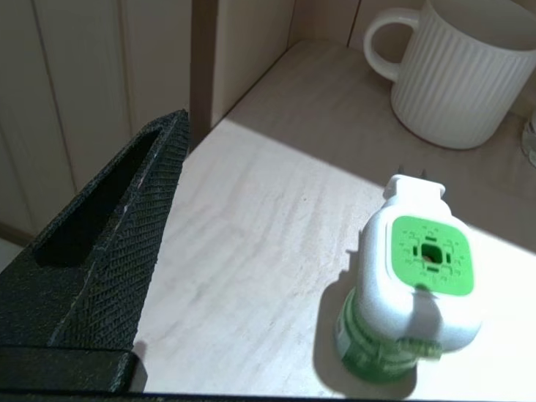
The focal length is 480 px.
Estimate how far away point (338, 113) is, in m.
0.37
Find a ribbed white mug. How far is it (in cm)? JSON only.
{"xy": [477, 45], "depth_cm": 30.2}
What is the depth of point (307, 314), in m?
0.24
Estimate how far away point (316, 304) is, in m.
0.25
